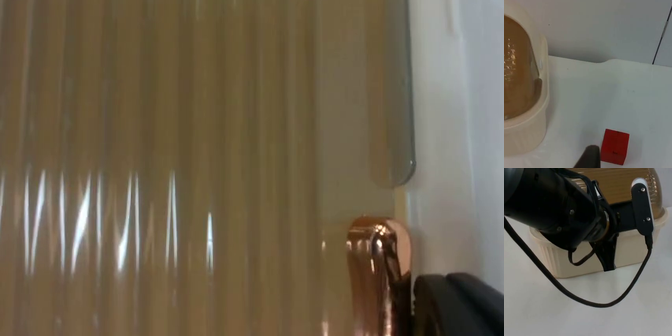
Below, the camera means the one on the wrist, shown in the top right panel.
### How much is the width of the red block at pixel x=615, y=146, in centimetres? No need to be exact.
About 5 centimetres.

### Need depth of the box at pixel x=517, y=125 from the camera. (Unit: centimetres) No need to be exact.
About 37 centimetres.

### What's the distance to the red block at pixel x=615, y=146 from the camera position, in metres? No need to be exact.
About 0.46 metres.

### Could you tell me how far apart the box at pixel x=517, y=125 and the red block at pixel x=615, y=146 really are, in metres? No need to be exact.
About 0.19 metres.

